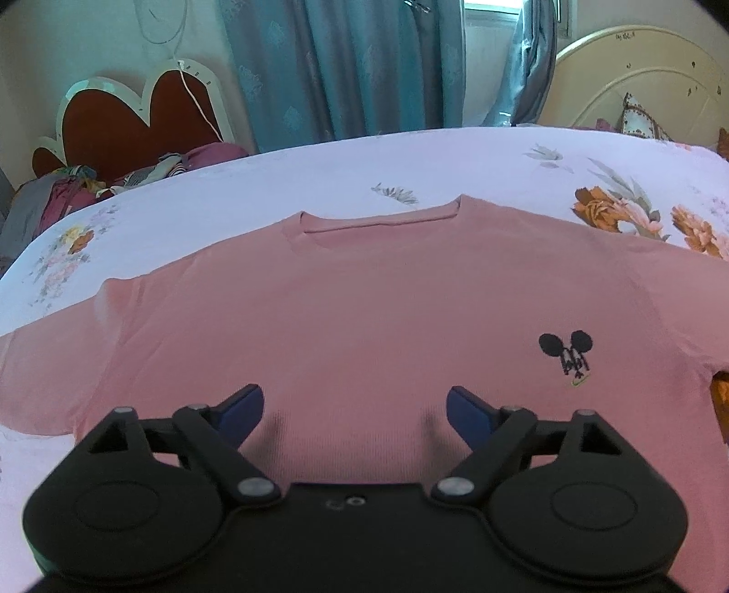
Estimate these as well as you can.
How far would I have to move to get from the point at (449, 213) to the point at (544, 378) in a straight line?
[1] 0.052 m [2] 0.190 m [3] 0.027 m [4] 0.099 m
2
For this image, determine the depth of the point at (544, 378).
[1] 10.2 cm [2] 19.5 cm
2
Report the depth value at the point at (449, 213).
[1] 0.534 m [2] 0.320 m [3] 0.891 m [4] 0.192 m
2
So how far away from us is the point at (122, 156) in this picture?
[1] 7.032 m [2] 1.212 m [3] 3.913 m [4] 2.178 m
2
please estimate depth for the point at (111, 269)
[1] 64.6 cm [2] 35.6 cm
2
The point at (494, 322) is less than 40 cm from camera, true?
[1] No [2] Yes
2
